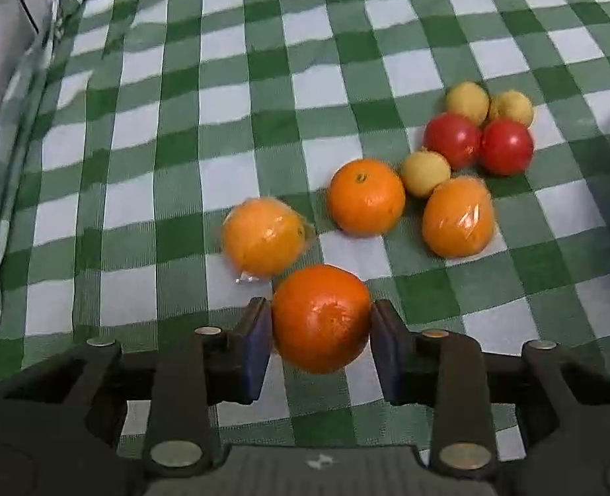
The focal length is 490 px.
**the depth at the point at (272, 455)? Round it. Use a full sentence.**
From the viewpoint of this photo, the point at (272, 455) is 6 cm away.

**Say how far the point at (130, 170) is from the point at (283, 20). Round it. Use a full sentence.**
Measured point to point, the point at (130, 170) and the point at (283, 20) are 16 cm apart.

**What depth does the camera see the point at (283, 20) at? Round it. Use a full sentence.**
In this image, the depth of the point at (283, 20) is roughly 33 cm.

**Depth-wise, how much farther is the point at (130, 170) than the point at (478, 209)? Round it. Use a full sentence.**
From the camera, the point at (130, 170) is more distant than the point at (478, 209) by 7 cm.

**Please tell me the depth of the point at (71, 235) as seen from the camera. Round it. Use a full sentence.**
The estimated depth of the point at (71, 235) from the camera is 28 cm.

